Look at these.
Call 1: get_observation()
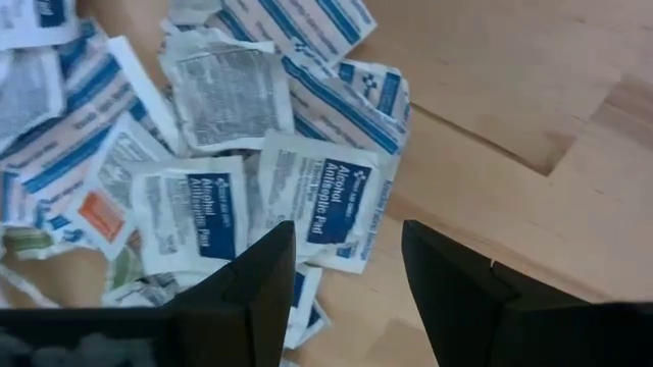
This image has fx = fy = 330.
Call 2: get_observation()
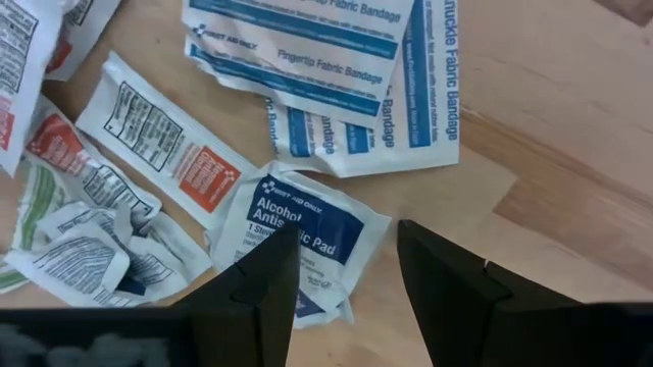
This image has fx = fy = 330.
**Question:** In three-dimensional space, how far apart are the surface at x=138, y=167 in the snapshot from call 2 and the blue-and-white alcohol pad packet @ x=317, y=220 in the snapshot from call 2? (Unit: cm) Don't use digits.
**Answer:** Seven centimetres.

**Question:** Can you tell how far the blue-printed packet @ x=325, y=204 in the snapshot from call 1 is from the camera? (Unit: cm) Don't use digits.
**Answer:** Fourteen centimetres.

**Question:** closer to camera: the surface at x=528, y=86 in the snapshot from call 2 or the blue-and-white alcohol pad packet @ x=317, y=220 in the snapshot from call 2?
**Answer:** The surface at x=528, y=86 in the snapshot from call 2.

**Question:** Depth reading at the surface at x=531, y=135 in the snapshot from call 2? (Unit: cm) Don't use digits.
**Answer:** Nine centimetres.

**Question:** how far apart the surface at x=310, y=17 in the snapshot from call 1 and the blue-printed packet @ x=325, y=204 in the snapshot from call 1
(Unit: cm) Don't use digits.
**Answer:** Seven centimetres.

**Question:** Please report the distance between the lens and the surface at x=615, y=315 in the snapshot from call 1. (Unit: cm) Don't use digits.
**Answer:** Four centimetres.

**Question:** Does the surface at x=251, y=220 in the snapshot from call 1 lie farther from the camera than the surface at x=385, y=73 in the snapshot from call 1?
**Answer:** Yes.

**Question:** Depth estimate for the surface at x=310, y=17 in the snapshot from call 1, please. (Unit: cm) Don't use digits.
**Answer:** Thirteen centimetres.

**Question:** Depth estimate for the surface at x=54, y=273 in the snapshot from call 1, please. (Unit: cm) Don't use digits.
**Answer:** Eighteen centimetres.

